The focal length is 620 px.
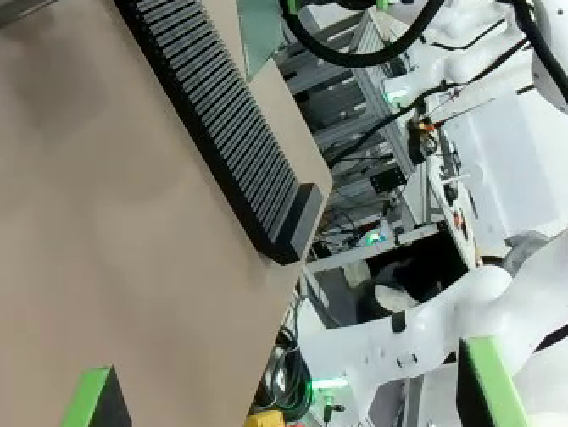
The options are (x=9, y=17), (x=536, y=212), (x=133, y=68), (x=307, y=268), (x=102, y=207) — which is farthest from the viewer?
(x=307, y=268)

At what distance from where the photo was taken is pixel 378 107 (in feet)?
8.308

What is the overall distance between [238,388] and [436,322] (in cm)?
45.0

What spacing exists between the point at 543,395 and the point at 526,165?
1466 millimetres

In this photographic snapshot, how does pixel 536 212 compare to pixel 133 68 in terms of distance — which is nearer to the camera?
pixel 133 68

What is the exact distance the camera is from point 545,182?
2.526 m

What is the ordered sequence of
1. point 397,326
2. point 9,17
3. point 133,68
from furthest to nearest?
1. point 397,326
2. point 133,68
3. point 9,17

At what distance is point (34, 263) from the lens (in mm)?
458

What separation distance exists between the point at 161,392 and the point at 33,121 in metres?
0.274

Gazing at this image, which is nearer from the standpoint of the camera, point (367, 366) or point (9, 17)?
point (9, 17)

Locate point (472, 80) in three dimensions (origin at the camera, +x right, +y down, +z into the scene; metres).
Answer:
(0.840, -0.581, 2.603)

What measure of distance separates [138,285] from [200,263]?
0.385 ft

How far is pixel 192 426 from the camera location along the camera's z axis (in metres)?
0.575

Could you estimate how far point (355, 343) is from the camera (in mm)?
1043

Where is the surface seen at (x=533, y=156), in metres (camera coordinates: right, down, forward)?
(1.097, -0.241, 2.549)

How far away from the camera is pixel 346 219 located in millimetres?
3191

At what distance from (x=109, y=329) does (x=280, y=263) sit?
1.136 feet

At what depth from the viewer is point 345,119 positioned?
278.6cm

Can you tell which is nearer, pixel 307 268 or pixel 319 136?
pixel 319 136

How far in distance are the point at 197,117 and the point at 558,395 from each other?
315.1 centimetres

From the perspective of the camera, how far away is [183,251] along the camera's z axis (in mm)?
653

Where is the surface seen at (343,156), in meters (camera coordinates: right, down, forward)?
(0.280, -0.264, 2.865)

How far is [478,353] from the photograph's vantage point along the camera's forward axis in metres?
0.132
